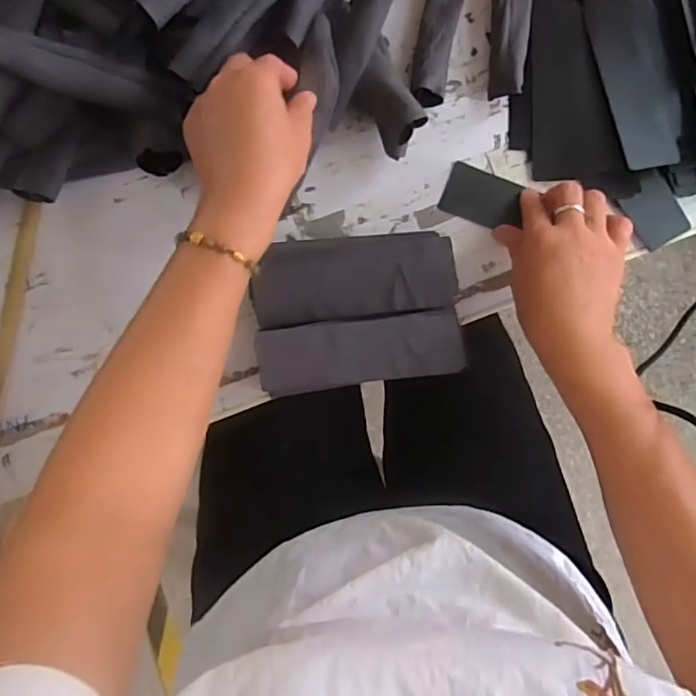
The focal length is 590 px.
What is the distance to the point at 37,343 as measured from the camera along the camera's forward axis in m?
0.492

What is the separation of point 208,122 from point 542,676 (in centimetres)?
34.6

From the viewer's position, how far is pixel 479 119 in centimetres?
48.5

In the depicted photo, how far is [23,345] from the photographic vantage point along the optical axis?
0.490 meters

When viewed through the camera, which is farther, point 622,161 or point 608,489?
point 622,161

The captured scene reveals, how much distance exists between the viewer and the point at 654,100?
0.461 m

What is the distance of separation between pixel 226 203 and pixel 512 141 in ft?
0.872

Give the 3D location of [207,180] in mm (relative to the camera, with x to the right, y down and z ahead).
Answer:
(-89, -108, 368)

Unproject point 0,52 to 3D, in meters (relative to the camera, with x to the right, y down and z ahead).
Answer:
(-0.229, -0.197, 0.377)

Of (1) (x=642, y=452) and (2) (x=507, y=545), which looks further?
(2) (x=507, y=545)

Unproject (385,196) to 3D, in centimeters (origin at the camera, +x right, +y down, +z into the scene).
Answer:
(3.2, -13.1, 48.6)

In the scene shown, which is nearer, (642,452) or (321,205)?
(642,452)

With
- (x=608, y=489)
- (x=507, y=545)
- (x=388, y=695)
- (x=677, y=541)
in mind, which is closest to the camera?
(x=388, y=695)

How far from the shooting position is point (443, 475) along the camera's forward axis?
605 mm

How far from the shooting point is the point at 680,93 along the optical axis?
0.457 meters

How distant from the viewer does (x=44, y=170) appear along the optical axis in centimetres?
44.7

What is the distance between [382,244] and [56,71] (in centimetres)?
25.9

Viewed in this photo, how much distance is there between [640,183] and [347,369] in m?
0.295

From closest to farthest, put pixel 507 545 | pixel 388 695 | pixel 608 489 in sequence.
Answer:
pixel 388 695, pixel 608 489, pixel 507 545

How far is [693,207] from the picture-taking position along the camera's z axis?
0.482 metres

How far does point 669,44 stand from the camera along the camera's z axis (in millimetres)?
460

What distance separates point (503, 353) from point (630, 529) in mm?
232

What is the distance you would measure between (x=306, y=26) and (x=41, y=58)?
0.185 metres
